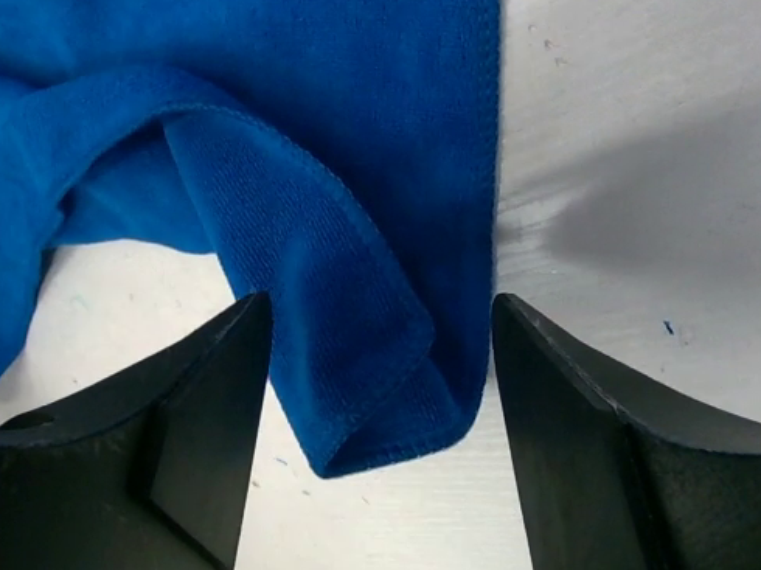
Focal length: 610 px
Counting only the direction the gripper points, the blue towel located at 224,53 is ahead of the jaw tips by 7.2 centimeters.
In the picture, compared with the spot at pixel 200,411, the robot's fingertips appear higher.
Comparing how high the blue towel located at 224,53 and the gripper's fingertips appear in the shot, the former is higher.
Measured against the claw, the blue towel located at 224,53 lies left.
